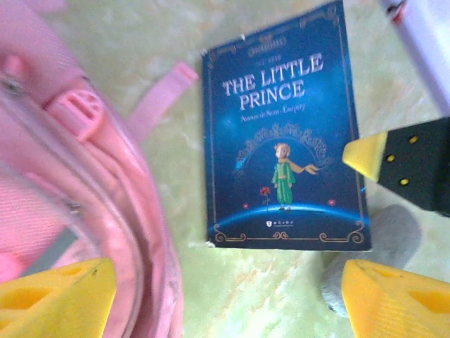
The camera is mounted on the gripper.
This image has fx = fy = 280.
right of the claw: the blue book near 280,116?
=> Yep.
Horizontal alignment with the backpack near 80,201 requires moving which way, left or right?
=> Left.
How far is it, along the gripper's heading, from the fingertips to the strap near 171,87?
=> Roughly 9.0 inches.
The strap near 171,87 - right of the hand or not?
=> Nope.
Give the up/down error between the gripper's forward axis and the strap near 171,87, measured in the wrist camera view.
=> 0.2 inches up.
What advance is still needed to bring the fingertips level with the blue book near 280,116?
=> Roughly 6.8 inches.
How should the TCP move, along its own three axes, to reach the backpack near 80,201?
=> 4.1 inches left; 1.7 inches down; 3.5 inches forward.
